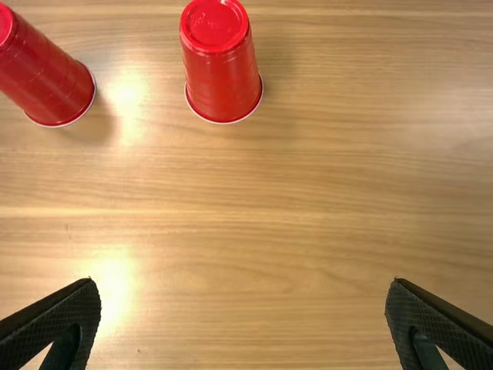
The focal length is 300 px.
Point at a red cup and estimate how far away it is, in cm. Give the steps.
Position in the image: (223, 88)
Endpoints: (184, 64), (255, 57)
Span in pixels = √((255 − 184)² + (64 − 57)²) = 71 px
Real span ≈ 7.1 cm
Depth = focal length × real span ÷ span in pixels = 300 × 7.1 ÷ 71 = 30.0 cm
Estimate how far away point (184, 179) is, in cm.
35.0
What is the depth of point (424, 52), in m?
0.38
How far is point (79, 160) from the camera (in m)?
0.36
